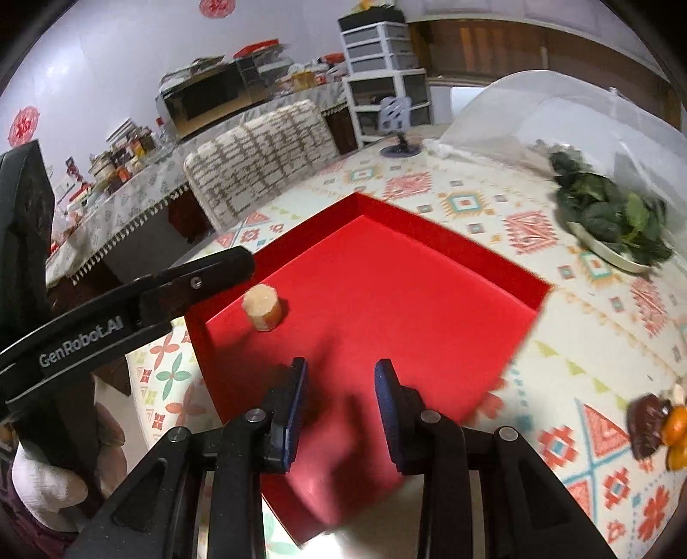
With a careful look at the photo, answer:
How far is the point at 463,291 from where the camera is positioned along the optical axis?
0.675ft

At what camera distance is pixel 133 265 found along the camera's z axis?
4.096ft

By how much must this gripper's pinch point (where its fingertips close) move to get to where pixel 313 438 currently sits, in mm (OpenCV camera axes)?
(-19, 58, 28)

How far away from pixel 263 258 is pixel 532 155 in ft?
1.448

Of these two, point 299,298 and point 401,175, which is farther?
point 401,175

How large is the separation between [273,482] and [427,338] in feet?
0.487

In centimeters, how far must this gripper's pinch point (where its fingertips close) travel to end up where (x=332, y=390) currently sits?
5.7

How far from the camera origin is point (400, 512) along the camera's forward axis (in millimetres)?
114

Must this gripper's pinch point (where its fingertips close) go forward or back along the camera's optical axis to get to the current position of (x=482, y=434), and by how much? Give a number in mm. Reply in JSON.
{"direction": "back", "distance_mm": 63}

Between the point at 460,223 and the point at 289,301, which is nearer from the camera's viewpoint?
the point at 289,301

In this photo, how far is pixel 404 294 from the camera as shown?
21.9 cm

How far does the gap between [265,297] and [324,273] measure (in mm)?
66

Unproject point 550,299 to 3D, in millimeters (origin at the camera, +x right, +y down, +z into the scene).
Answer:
(187, 3, 178)

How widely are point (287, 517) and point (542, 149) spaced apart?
0.577 m

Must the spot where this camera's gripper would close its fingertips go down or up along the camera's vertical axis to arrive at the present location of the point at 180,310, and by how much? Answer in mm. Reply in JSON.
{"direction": "up", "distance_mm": 31}

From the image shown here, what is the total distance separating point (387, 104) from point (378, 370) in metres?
0.479

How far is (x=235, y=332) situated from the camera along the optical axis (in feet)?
0.773

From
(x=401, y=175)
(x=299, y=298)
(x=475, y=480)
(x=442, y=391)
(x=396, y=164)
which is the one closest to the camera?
(x=475, y=480)

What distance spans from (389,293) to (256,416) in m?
0.168

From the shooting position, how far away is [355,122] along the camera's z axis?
4.416 ft

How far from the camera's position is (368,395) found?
0.557 feet

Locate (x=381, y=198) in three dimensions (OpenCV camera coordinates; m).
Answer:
(0.057, -0.132, 0.336)

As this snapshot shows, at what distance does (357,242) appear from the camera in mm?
280

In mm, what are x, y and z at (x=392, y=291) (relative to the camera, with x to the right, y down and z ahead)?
(46, -5, 224)

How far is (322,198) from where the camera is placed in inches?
14.70

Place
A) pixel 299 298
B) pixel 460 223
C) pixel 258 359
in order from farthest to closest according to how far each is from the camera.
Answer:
pixel 460 223 → pixel 299 298 → pixel 258 359

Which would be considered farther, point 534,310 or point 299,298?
point 299,298
